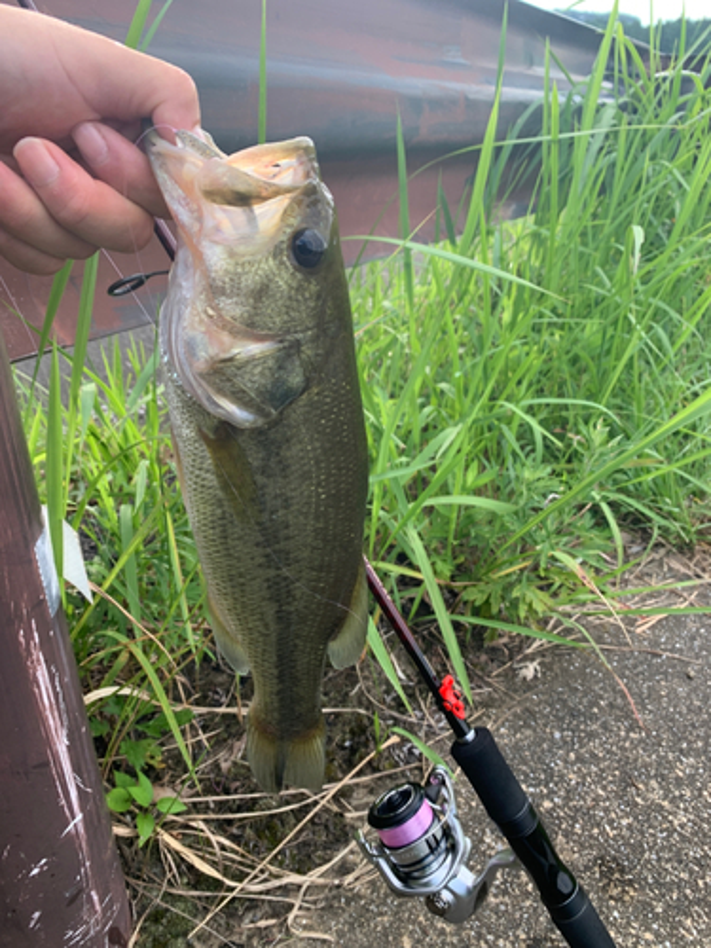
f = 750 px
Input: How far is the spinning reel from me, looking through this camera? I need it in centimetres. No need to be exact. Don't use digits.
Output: forty-eight centimetres
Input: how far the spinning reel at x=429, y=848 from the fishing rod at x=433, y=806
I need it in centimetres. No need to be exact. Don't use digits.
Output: three centimetres
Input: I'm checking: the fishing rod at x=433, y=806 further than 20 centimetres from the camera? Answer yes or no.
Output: yes
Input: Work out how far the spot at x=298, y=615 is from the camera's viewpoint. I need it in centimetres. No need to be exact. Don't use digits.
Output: forty-five centimetres
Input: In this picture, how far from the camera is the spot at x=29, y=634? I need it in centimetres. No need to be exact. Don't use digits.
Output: thirty-nine centimetres
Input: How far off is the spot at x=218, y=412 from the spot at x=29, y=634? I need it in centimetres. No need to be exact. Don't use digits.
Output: fifteen centimetres
